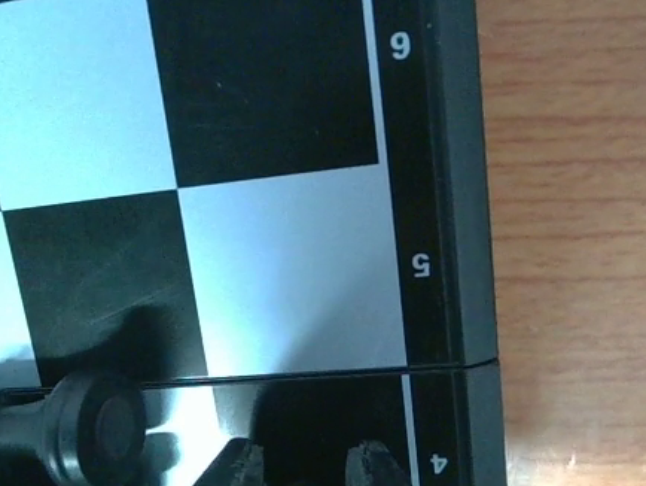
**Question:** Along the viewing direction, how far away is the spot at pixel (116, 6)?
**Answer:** From the lens, the spot at pixel (116, 6) is about 87 mm away.

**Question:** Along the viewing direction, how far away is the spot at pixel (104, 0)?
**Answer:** From the lens, the spot at pixel (104, 0) is about 87 mm away.

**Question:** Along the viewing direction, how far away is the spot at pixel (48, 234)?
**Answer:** From the lens, the spot at pixel (48, 234) is about 95 mm away.

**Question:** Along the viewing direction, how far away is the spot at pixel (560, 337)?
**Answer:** From the lens, the spot at pixel (560, 337) is about 104 mm away.

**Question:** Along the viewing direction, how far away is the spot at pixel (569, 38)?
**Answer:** From the lens, the spot at pixel (569, 38) is about 95 mm away.

